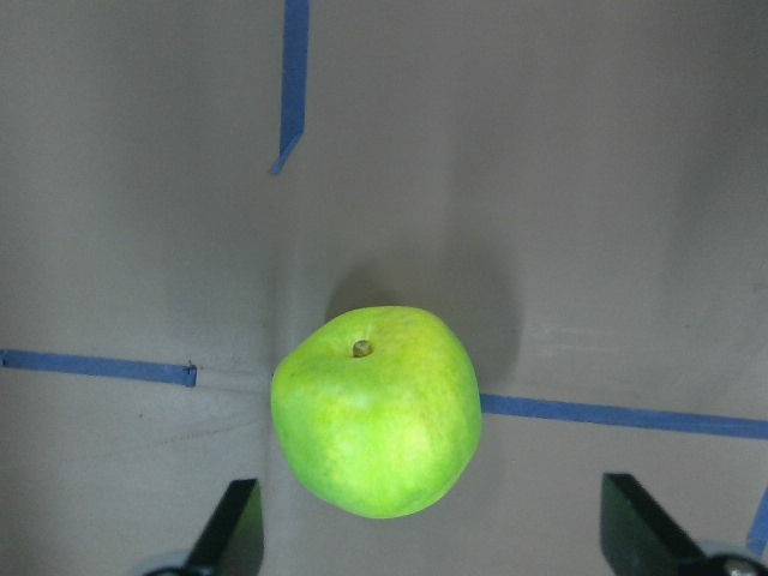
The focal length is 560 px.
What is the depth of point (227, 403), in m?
0.269
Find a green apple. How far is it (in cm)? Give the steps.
Pixel: (377, 419)
Opposite edges: (359, 308), (394, 516)
Span in pixels = √((394 − 359)² + (516 − 308)²) = 211 px
Real span ≈ 8.0 cm
Distance = focal length × real span / span in pixels = 560 × 8.0 / 211 = 21.2 cm
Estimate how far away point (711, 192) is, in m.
0.232
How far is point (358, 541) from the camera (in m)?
0.288
